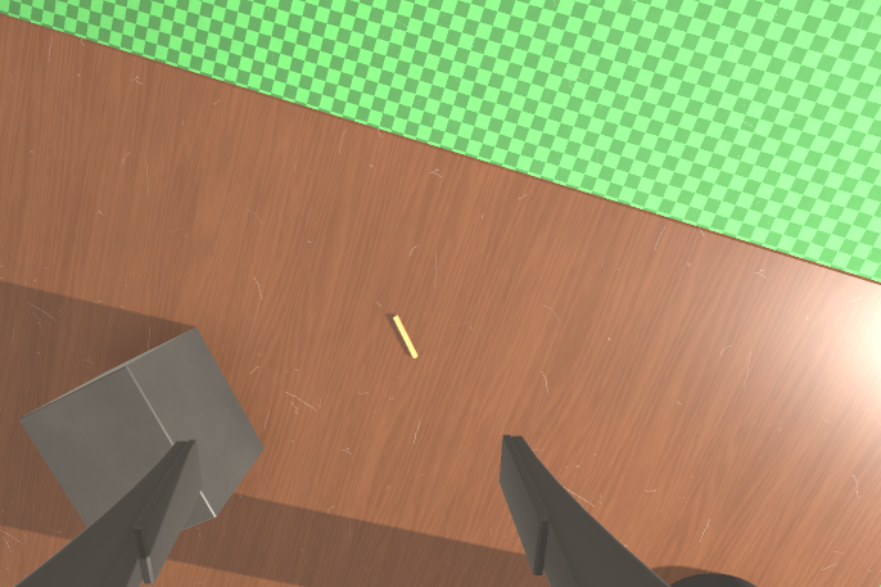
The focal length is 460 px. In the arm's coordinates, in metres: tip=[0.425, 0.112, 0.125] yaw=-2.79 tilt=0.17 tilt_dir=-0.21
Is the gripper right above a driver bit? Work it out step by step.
Driver bit: pixel (405, 337)
Where the gripper would land: (407, 298)
Error right in the picture ≈ 0.000 m
Error up in the picture ≈ -0.027 m
Picture right, in the arm's axes = (cos(yaw), sin(yaw)) = (cos(-2.79), sin(-2.79)) = (-0.939, -0.344)
Picture up, in the arm's axes = (-sin(yaw), cos(yaw)) = (0.344, -0.939)
Move = error right × picture right + error up × picture up = 0.000 × (-0.939, -0.344) + (-0.027) × (0.344, -0.939) = (-0.009, 0.025) m
Goal = tip + move = (0.425, 0.112) + (-0.009, 0.025) = (0.416, 0.137) m
Length of the move = √((-0.009)² + 0.025²) = 0.027 m
Lined up (within 0.02 m)? 0.027 ≥ 0.02, so no
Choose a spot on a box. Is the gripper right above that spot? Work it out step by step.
Box: pixel (143, 425)
Where the gripper would land: (407, 298)
Error right in the picture ≈ -0.149 m
Error up in the picture ≈ -0.063 m
Picture right, in the arm's axes = (cos(yaw), sin(yaw)) = (cos(-2.79), sin(-2.79)) = (-0.939, -0.344)
Picture up, in the arm's axes = (-sin(yaw), cos(yaw)) = (0.344, -0.939)
Move = error right × picture right + error up × picture up = -0.149 × (-0.939, -0.344) + (-0.063) × (0.344, -0.939) = (0.118, 0.110) m
Goal = tip + move = (0.425, 0.112) + (0.118, 0.110) = (0.543, 0.222) m
Length of the move = √(0.118² + 0.110²) = 0.161 m
Lined up (within 0.02 m)? 0.161 ≥ 0.02, so no
